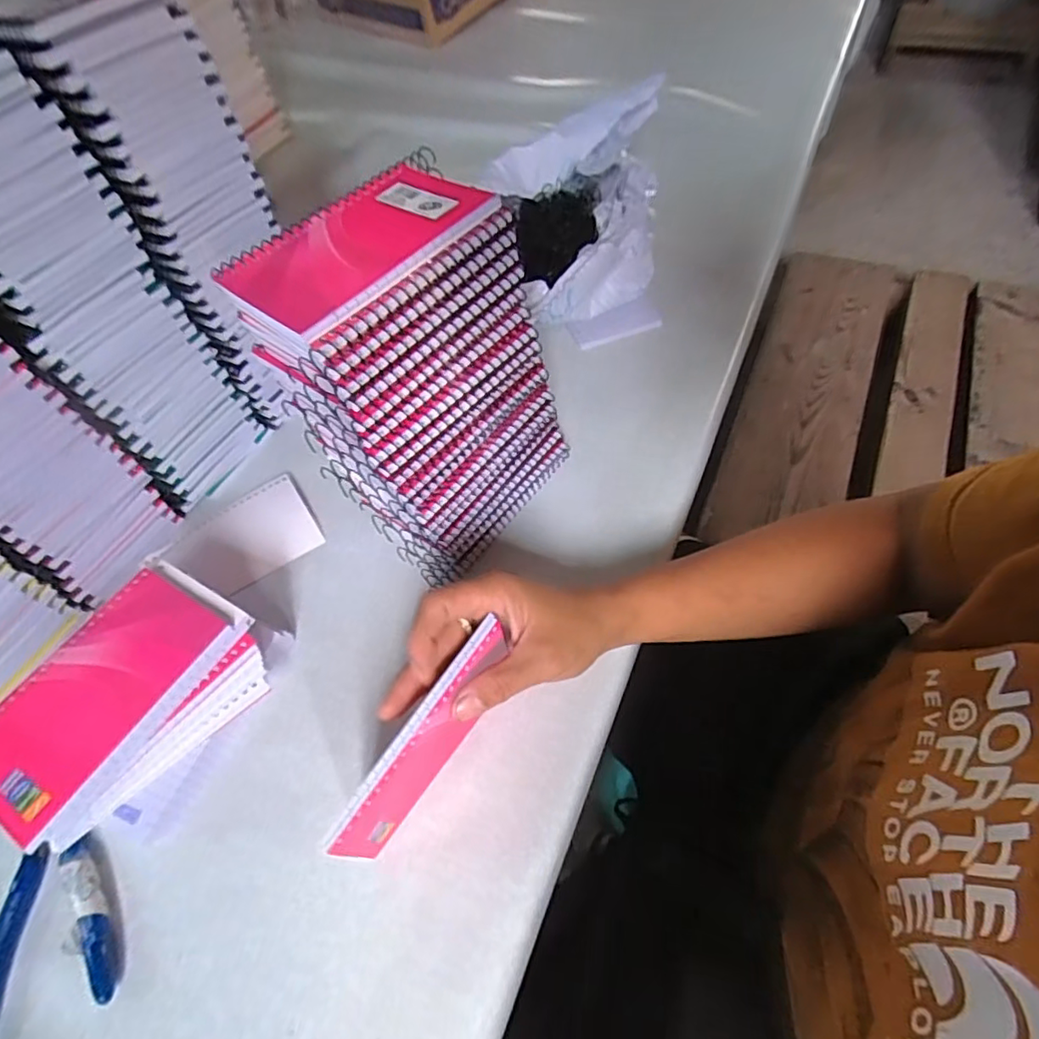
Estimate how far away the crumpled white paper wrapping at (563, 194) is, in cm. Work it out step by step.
Edge pixels: (591, 106), (591, 348)
Actual size ≈ 22.1 cm
Size in pixels = 348 − 106 = 242 px
Focal length ≈ 580 px
Depth = focal length × actual size / size in pixels = 580 × 22.1 / 242 = 53.0 cm
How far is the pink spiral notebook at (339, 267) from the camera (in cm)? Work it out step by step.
Edge pixels: (261, 331), (464, 184)
Actual size ≈ 12.8 cm
Size in pixels = √((464 − 261)² + (331 − 184)²) = 251 px
Depth = focal length × actual size / size in pixels = 580 × 12.8 / 251 = 29.6 cm
